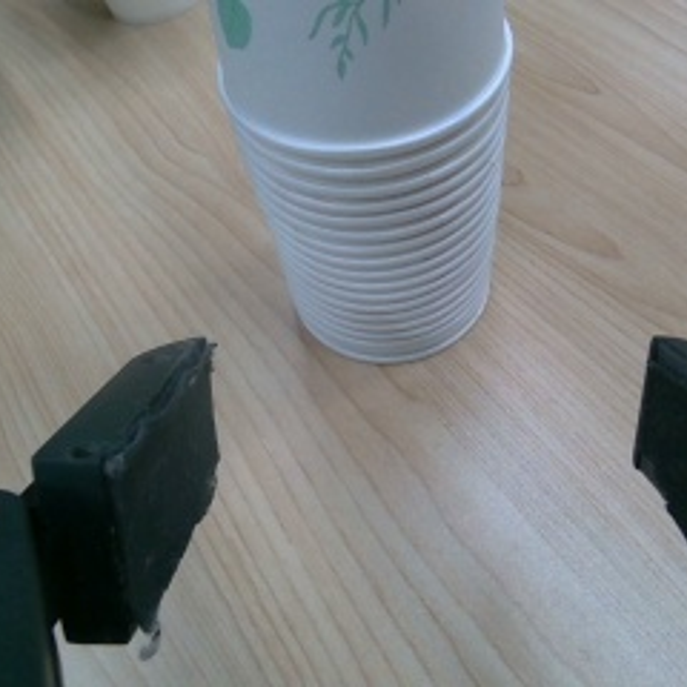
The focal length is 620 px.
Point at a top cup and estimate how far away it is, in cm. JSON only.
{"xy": [350, 72], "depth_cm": 12.2}
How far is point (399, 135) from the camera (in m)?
0.134
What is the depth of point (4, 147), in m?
0.295
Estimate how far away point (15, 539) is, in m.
0.061
